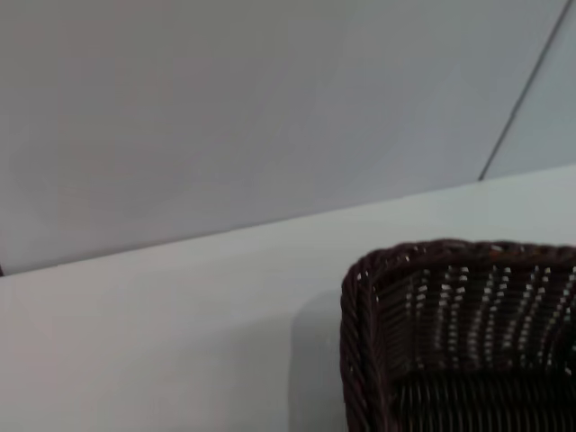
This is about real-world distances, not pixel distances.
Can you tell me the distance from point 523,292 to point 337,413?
5.96 inches

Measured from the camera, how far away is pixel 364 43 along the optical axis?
366 mm

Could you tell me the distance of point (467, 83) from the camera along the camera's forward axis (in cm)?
42.9

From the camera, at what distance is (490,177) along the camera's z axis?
55.3cm

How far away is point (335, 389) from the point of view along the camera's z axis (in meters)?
0.39

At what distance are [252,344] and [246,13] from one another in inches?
9.11

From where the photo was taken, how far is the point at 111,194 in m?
0.40

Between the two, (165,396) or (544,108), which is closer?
(165,396)

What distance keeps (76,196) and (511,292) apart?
0.31m

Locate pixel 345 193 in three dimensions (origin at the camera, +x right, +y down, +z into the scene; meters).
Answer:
(0.057, -0.023, 0.495)

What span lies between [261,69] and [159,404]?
0.23 m

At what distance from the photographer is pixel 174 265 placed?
454mm

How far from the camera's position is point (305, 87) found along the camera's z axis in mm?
380

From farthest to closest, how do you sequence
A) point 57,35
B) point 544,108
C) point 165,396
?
point 544,108 → point 165,396 → point 57,35

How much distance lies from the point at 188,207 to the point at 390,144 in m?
0.17

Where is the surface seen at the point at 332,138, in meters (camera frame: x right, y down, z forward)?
(0.040, -0.063, 0.429)

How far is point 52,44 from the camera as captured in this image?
11.58 inches

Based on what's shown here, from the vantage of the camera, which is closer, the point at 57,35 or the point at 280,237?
the point at 57,35

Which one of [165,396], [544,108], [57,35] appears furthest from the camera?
[544,108]

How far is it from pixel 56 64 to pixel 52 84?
1.6cm

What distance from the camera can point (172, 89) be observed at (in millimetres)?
345

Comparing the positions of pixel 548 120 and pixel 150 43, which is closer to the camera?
pixel 150 43

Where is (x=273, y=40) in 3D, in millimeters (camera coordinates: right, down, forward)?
(-5, -110, 340)
